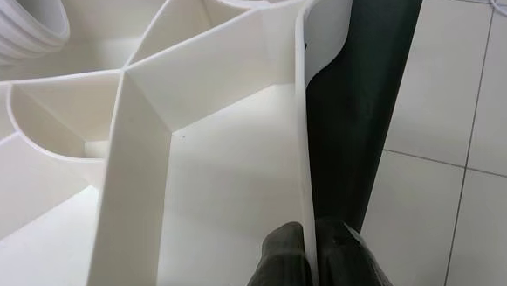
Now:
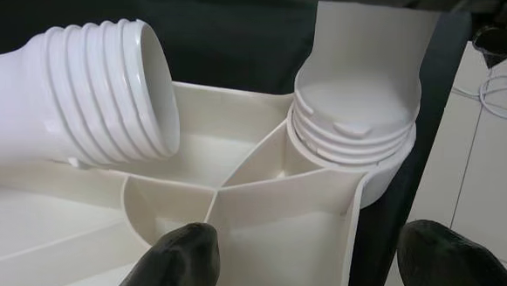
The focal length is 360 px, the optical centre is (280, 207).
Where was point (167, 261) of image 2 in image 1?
on the gripper
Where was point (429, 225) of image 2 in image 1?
on the gripper
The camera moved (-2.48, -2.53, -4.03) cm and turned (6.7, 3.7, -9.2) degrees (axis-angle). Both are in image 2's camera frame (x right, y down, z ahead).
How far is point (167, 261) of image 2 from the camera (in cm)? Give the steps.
In image 1: it moves with the camera, so can't triangulate
Estimated depth ≈ 7.4 cm
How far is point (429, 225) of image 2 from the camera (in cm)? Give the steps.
In image 1: it moves with the camera, so can't triangulate
Estimated depth ≈ 9.2 cm
